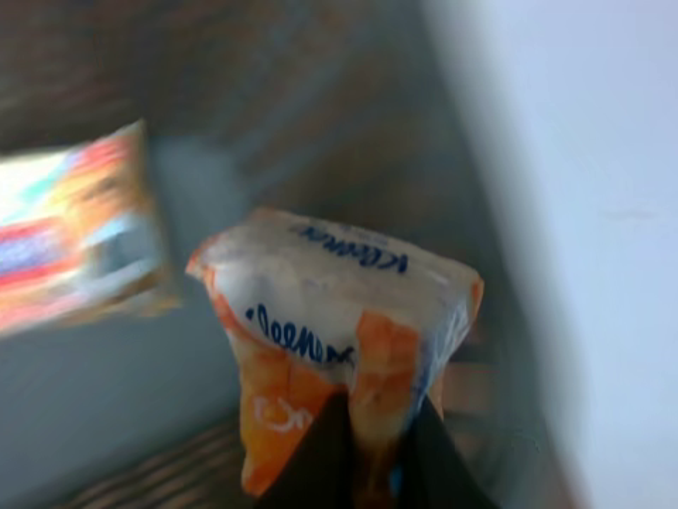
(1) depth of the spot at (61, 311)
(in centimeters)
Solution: 34.0 centimetres
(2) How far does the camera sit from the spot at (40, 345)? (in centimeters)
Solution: 33.5 centimetres
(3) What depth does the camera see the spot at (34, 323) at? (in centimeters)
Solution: 33.5 centimetres
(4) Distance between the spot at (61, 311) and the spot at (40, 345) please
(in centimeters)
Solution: 2.7 centimetres
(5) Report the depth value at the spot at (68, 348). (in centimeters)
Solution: 34.3 centimetres
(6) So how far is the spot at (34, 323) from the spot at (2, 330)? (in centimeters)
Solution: 1.8 centimetres
